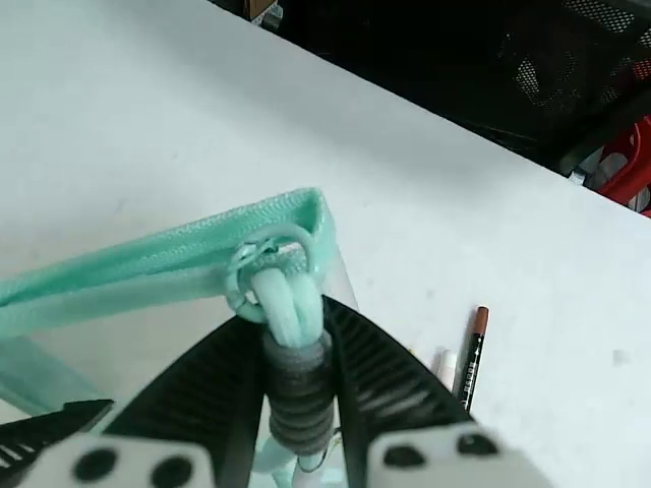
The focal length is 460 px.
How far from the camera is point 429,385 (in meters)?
0.10

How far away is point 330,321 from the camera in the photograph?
0.398 ft

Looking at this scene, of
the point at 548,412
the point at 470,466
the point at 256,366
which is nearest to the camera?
the point at 470,466

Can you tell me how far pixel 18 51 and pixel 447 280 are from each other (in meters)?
0.44

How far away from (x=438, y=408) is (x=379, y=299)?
269 millimetres

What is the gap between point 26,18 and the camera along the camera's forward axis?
439mm

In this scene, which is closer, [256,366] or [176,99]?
[256,366]

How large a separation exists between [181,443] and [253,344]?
0.04 metres

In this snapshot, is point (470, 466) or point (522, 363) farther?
point (522, 363)

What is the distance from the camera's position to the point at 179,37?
459 mm

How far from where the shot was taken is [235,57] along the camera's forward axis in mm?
459

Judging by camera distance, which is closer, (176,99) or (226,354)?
(226,354)

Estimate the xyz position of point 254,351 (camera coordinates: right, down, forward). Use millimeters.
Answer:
(-19, 26, 110)

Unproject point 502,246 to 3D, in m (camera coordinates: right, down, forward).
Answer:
(0.147, 0.002, 0.403)

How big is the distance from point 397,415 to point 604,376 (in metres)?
0.35

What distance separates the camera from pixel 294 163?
0.41 meters

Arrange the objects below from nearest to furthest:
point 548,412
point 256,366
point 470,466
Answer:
point 470,466 < point 256,366 < point 548,412

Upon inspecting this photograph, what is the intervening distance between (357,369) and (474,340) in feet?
0.94

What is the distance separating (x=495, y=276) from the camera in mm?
389

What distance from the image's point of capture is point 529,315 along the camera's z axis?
0.38 m

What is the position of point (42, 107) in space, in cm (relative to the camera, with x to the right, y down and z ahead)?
(-25.1, -11.7, 39.3)

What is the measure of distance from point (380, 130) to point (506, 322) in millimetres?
209

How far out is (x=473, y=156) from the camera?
445mm
